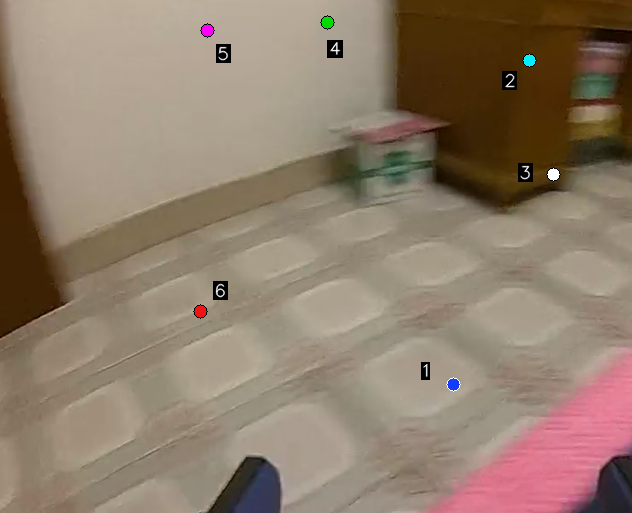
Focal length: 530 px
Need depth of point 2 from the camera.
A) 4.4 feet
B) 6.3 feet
A) 4.4 feet
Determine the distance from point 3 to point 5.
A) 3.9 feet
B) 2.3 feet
A) 3.9 feet
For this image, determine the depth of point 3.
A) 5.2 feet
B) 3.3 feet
A) 5.2 feet
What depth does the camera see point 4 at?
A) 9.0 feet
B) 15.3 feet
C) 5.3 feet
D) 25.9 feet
C) 5.3 feet
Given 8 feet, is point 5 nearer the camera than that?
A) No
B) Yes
B) Yes
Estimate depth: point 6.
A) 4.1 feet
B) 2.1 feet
A) 4.1 feet
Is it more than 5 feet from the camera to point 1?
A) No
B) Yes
A) No
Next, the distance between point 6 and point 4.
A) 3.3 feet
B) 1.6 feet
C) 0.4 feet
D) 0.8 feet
A) 3.3 feet
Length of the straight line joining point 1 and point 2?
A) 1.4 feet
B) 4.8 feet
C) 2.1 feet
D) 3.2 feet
D) 3.2 feet
